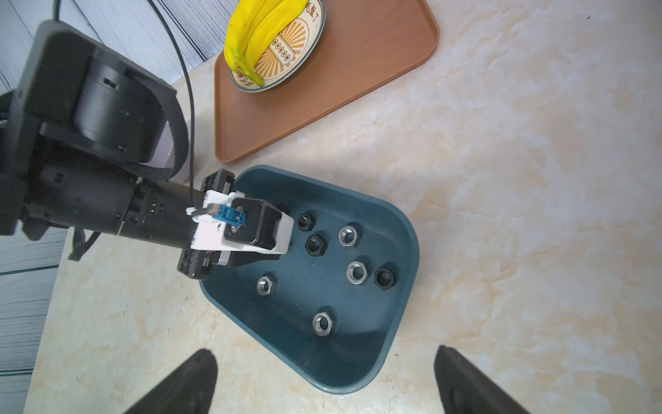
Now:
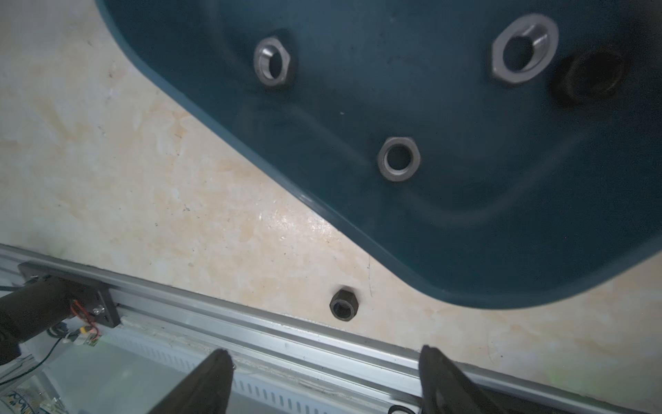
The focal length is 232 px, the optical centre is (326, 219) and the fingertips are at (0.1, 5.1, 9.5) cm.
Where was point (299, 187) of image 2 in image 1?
[275, 348]
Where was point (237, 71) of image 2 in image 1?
[248, 291]
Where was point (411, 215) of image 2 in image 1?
[334, 356]
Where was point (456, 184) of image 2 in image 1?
[354, 334]
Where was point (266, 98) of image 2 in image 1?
[261, 301]
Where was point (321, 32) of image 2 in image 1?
[286, 271]
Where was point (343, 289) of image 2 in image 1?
out of view
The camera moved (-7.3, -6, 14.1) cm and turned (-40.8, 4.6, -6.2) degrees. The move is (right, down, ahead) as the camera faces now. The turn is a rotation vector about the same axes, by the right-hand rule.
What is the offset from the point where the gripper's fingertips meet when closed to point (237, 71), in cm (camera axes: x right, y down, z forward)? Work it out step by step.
Match in image 1: (248, 291)
Lens distortion: small, but non-square pixels can throw off triangulation
Estimated depth ~ 15.4 cm
Right of the camera ~ -6.0 cm
Down from the camera ~ -9.2 cm
Offset = (right, down, depth) - fingertips = (-6.0, -9.2, 15.4) - (0.1, 5.1, 9.5) = (-6.1, -14.3, 5.9) cm
If I closed now, would that point be between the fingertips? no
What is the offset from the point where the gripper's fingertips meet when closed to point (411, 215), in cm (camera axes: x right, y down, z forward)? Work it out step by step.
Match in image 1: (334, 356)
Lens distortion: small
Without the rotation = (334, 356) rotated by (40.8, -4.6, 6.2) degrees = (310, 176)
Disparity in x = 310 - 411 = -101 px
Pixels from centre = 310 - 326 = -16 px
Depth = (focal length * move right - pixels from centre * move ahead) / disparity = (232 * (-7.3) - (-16) * 14.1) / (-101) = (-1693.6 - (-225.6)) / (-101) = -1468 / (-101) = 14.5 cm
Right of the camera = (x - centre x) * depth / focal length = (411 - 326) * 14.5 / 232 = 5.3 cm
Down from the camera = (y - centre y) * depth / focal length = (215 - 219) * 14.5 / 232 = -0.2 cm
Offset = (right, down, depth) - fingertips = (5.3, -0.2, 14.5) - (0.1, 5.1, 9.5) = (5.2, -5.3, 5.0) cm
If I closed now, would that point be between the fingertips? no
